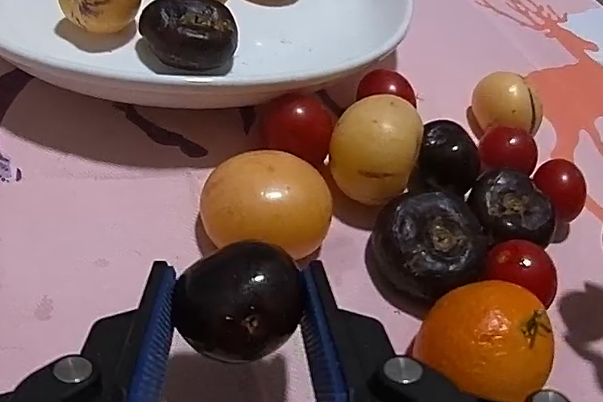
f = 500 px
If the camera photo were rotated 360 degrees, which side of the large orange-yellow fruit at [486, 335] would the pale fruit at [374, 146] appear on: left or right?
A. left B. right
A
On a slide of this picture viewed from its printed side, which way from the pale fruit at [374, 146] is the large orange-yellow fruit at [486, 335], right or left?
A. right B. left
A
